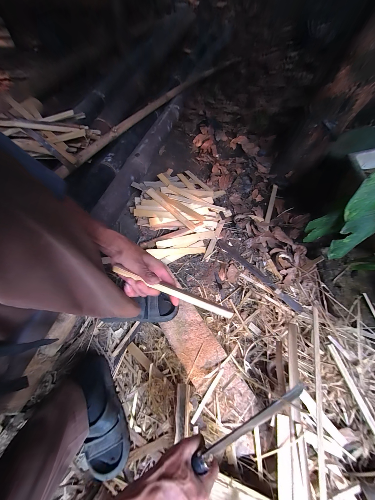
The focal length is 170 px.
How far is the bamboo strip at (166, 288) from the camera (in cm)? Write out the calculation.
Edges: (112, 266), (233, 316)
True size ≈ 23.6 cm
Size in pixels = √((233 - 112)² + (316 - 266)²) = 131 px
Distance from the camera = focal length × true size / size in pixels = 170 × 23.6 / 131 = 30.6 cm
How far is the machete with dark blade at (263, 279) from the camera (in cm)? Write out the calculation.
Edges: (218, 241), (302, 312)
True size ≈ 42.0 cm
Size in pixels = √((302 - 218)² + (312 - 241)²) = 110 px
Distance from the camera = focal length × true size / size in pixels = 170 × 42.0 / 110 = 64.9 cm
